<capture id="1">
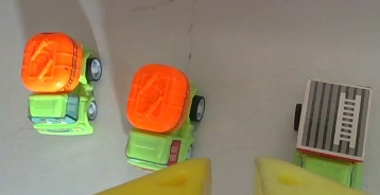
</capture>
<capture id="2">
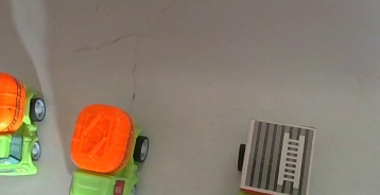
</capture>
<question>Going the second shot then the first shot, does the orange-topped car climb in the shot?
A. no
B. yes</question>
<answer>B</answer>
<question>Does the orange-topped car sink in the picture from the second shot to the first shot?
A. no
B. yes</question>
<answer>A</answer>
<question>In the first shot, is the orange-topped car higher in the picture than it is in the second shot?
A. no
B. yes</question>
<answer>B</answer>
